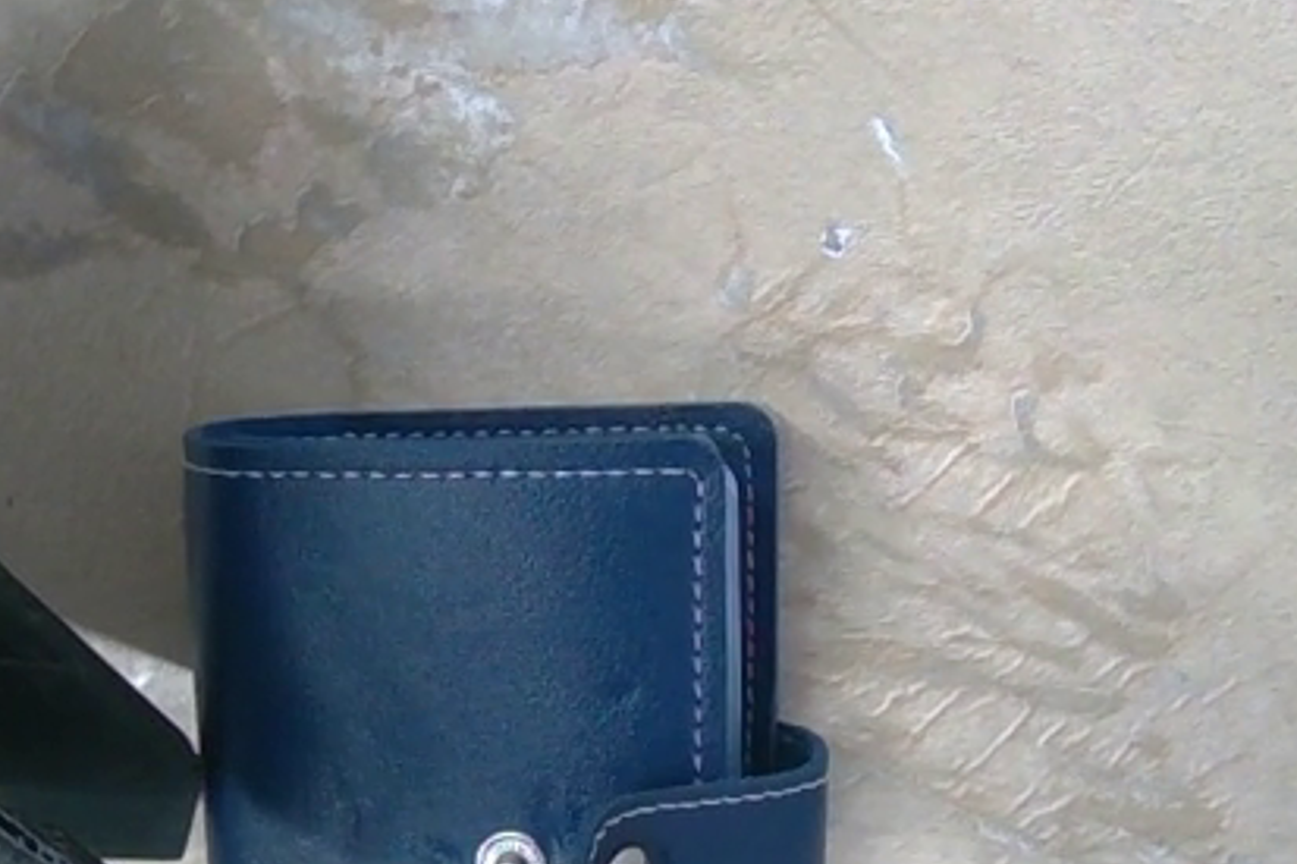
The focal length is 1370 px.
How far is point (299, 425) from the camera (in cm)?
18.0
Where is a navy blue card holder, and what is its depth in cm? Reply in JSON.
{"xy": [469, 620], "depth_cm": 15.7}
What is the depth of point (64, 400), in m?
0.191
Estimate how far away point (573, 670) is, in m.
0.157
